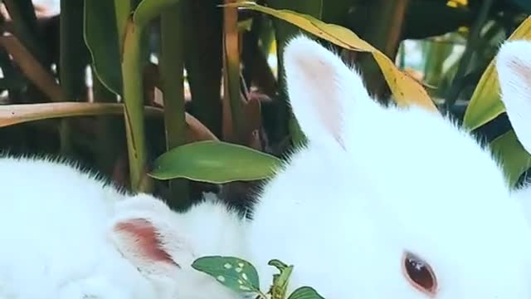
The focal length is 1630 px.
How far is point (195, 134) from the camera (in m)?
0.737
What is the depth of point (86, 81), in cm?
85.0
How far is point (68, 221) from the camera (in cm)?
68.8
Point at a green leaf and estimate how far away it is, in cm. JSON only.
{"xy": [215, 164], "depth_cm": 68.1}
